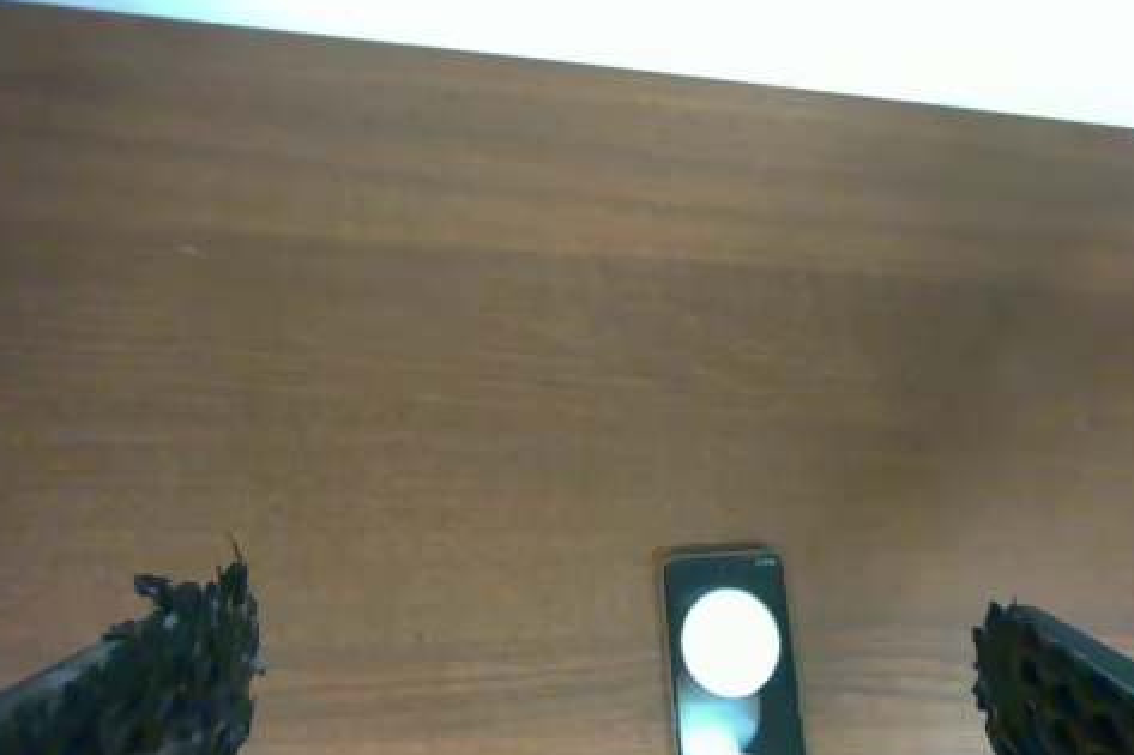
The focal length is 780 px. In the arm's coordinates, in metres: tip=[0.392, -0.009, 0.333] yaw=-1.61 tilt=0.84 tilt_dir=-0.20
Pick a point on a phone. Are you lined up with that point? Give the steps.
Phone: at (737, 713)
Going straight down, the gripper lands at: (518, 658)
Offset right in the picture ≈ 0.119 m
Offset up in the picture ≈ -0.026 m
Picture right, in the arm's axes = (cos(yaw), sin(yaw)) = (cos(-1.61), sin(-1.61)) = (-0.039, -0.999)
Picture up, in the arm's axes = (-sin(yaw), cos(yaw)) = (0.999, -0.039)
Move = offset right × picture right + offset up × picture up = 0.119 × (-0.039, -0.999) + (-0.026) × (0.999, -0.039) = (-0.031, -0.118) m
Target = tip + move = (0.392, -0.009) + (-0.031, -0.118) = (0.361, -0.127) m
Length of the move = √((-0.031)² + (-0.118)²) = 0.122 m
Lined up (within 0.02 m)? 0.122 ≥ 0.02, so no
